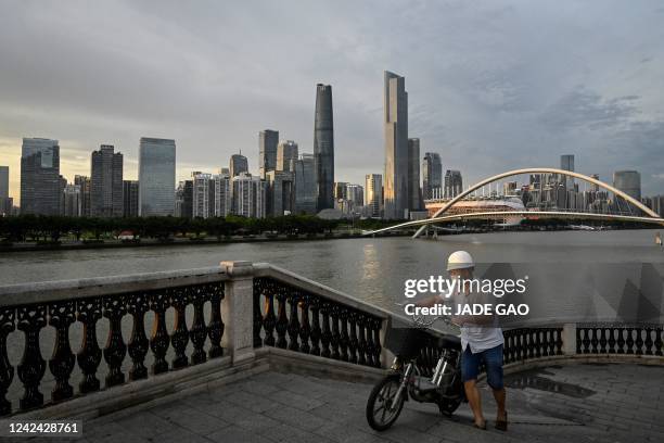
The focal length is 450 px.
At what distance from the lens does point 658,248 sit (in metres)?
74.4

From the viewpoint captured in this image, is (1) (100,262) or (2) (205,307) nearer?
(2) (205,307)

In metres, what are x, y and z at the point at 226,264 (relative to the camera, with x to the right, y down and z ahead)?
(-1.29, 0.52, 5.51)

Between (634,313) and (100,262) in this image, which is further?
(100,262)

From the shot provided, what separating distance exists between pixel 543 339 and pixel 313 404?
744 cm

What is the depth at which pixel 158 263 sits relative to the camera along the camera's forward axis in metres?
44.9

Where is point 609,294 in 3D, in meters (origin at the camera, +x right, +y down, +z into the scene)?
(15.96, 4.22, 25.92)

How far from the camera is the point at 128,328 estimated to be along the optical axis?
15.4 meters

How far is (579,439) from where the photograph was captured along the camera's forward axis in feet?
14.7

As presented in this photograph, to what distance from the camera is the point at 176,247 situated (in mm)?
75938

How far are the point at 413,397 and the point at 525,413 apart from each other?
3.11m

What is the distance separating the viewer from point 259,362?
5.73m

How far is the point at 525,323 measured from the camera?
9.93 meters

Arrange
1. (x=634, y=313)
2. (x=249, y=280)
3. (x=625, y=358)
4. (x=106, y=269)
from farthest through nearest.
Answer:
(x=106, y=269) > (x=634, y=313) > (x=625, y=358) > (x=249, y=280)

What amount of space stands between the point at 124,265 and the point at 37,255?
762 inches

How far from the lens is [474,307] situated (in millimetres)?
4605

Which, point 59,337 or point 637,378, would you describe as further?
point 637,378

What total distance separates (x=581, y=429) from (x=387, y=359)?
3.41 metres

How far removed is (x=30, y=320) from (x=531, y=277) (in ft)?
116

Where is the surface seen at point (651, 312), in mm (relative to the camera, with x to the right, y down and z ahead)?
(15057, 4269, 21219)

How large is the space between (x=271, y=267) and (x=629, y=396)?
678 centimetres

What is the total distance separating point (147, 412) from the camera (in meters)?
4.48

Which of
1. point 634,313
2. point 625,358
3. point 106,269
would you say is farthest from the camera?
point 106,269
